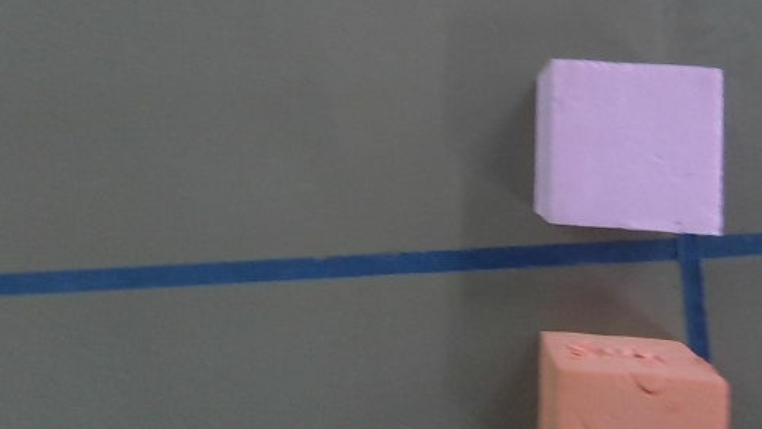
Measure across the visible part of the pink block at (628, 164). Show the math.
True span: about 5.9 cm
Edge pixels: (627, 228), (632, 65)
Apparent span = sqrt((632 - 627)^2 + (228 - 65)^2) = 163 px
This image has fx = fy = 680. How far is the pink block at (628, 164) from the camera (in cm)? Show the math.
Depth = focal length * true span / apparent span = 680 * 5.9 / 163 = 24.6 cm
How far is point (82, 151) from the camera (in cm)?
30.4
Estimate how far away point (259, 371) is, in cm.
30.0
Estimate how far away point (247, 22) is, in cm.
30.6
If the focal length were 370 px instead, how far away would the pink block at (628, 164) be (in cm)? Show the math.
Depth = focal length * true span / apparent span = 370 * 5.9 / 163 = 13.4 cm
